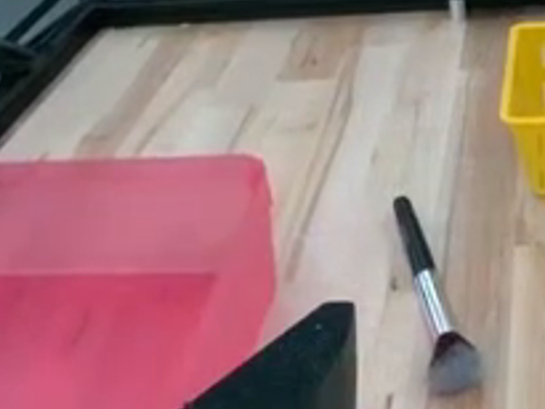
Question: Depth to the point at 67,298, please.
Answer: The depth is 47.4 cm.

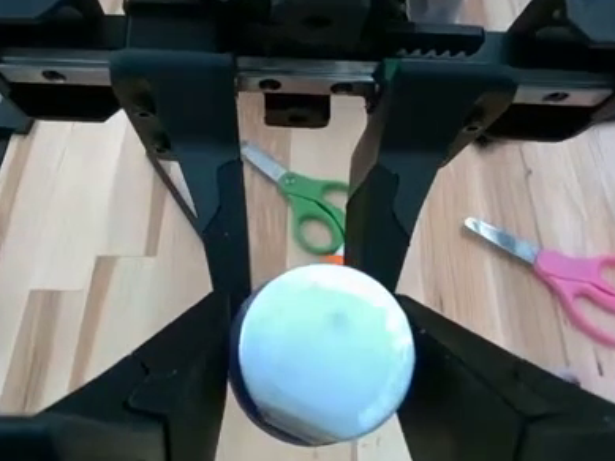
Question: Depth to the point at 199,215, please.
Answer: The depth is 12.1 cm.

